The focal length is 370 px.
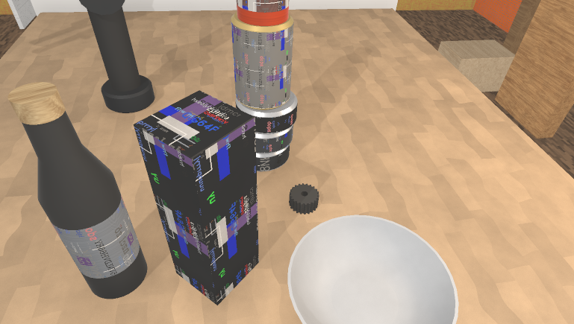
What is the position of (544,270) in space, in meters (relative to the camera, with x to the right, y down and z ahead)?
(0.310, 0.131, 0.440)

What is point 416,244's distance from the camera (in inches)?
16.44

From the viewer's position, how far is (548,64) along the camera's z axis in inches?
80.82

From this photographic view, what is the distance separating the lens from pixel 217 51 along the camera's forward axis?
0.852m

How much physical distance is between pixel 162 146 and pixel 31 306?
259 mm

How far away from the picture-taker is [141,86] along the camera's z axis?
65.7 cm

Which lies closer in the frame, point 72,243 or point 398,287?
point 72,243

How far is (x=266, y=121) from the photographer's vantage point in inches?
19.27

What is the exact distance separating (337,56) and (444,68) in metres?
0.242

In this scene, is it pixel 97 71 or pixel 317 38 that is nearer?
pixel 97 71

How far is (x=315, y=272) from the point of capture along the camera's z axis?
414 millimetres

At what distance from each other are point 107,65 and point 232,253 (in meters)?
0.421

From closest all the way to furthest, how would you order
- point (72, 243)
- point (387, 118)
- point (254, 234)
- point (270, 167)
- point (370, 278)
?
point (72, 243), point (254, 234), point (370, 278), point (270, 167), point (387, 118)

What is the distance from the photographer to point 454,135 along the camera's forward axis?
642mm

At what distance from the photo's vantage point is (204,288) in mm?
390

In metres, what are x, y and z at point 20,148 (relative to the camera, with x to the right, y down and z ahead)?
(-0.401, -0.020, 0.576)

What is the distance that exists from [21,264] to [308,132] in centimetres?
42.6
